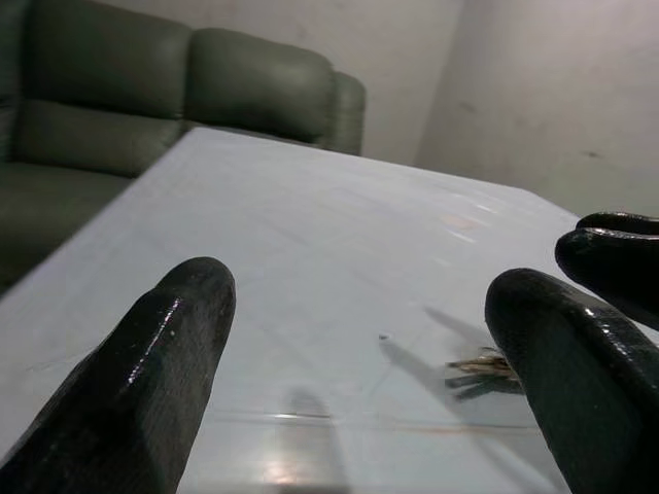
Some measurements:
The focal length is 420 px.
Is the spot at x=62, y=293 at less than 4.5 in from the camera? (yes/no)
no
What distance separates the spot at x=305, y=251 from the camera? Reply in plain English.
It's about 13.9 in away.
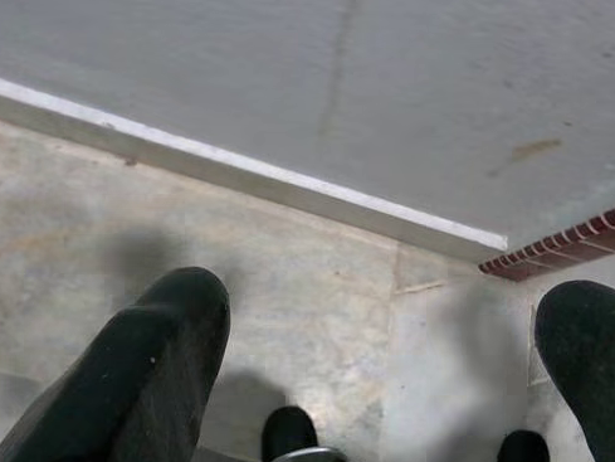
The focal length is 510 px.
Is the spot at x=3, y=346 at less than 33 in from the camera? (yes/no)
yes
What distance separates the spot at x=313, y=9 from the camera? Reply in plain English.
It's about 14.1 in away.
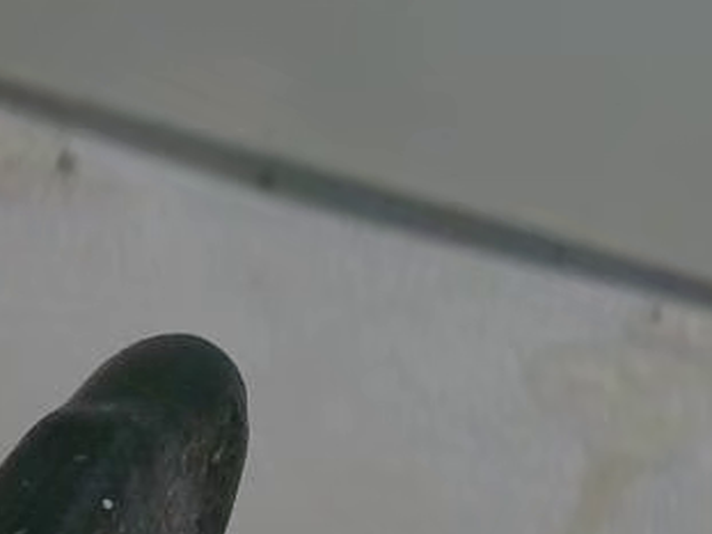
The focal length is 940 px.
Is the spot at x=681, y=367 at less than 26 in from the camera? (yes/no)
yes
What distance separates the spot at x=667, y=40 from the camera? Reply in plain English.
It's about 9.2 in away.
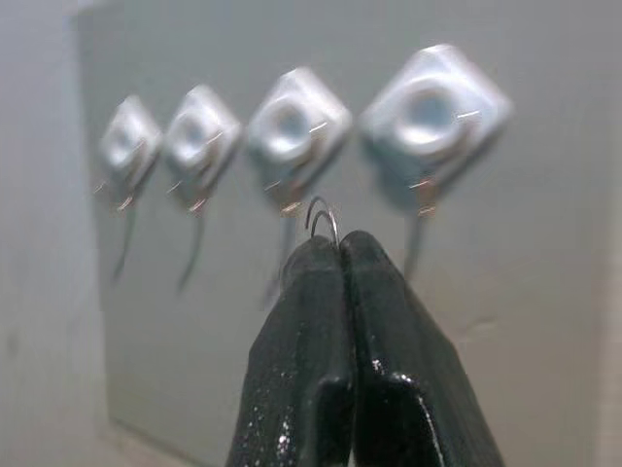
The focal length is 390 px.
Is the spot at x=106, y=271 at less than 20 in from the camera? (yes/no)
yes
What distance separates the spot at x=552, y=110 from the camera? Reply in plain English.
It's about 4.9 in away.
